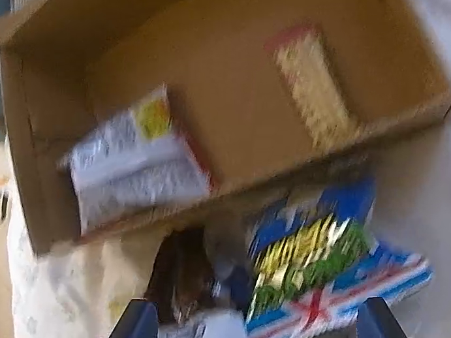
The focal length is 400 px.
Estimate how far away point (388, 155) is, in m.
0.24
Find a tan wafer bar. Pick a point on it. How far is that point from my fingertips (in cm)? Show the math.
Where the fingertips would meet: pixel (259, 314), depth ≈ 12.9 cm
Tan wafer bar: pixel (314, 90), depth ≈ 25.9 cm
Forward = object depth - fingertip depth = 25.9 - 12.9 = 13.0 cm
Right of the fingertips ≈ 3.8 cm
Down from the fingertips ≈ -11.2 cm
Total distance = √(forward² + right² + down²) = √(13.0² + 3.8² + (-11.2)²) = 17.6 cm
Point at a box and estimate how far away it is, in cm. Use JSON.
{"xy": [410, 95], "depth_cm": 23.8}
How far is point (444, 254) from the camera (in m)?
0.20
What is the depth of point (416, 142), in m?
0.23
